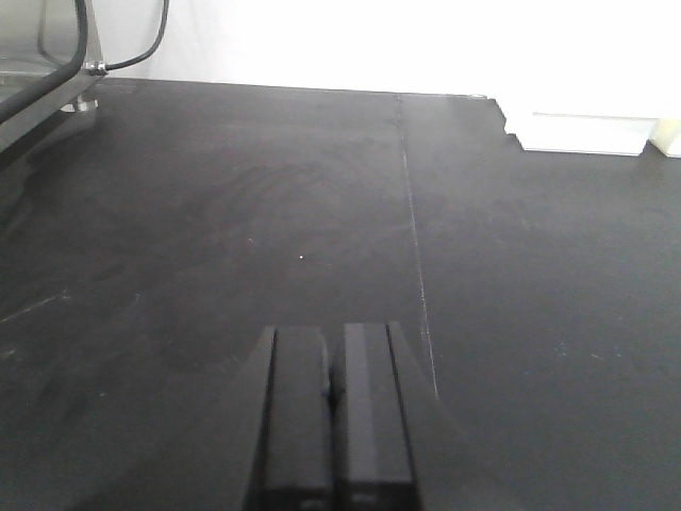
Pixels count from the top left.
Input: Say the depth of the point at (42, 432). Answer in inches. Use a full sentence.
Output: In this image, the depth of the point at (42, 432) is roughly 10.8 in.
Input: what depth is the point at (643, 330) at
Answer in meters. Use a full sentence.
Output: From the lens, the point at (643, 330) is about 0.353 m away.
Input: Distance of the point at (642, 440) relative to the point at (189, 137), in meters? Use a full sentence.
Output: Between the point at (189, 137) and the point at (642, 440), the distance is 0.515 m.
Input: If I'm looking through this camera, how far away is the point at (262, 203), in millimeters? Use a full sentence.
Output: The distance from the camera to the point at (262, 203) is 483 mm.
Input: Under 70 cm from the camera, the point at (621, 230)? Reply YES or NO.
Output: YES
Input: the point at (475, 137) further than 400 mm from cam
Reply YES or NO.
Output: YES
